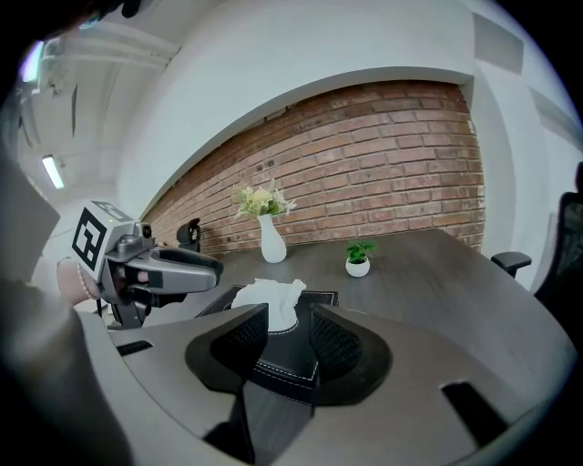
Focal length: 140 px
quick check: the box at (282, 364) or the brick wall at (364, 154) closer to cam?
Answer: The box.
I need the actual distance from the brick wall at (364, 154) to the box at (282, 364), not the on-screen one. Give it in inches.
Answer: Approximately 26.6 in.
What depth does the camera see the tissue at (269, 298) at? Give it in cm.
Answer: Approximately 17.0 cm.
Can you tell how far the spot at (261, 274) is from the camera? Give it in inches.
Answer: Approximately 19.2 in.
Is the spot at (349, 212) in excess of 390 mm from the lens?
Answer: Yes.
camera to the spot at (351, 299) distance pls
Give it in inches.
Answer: Approximately 10.6 in.
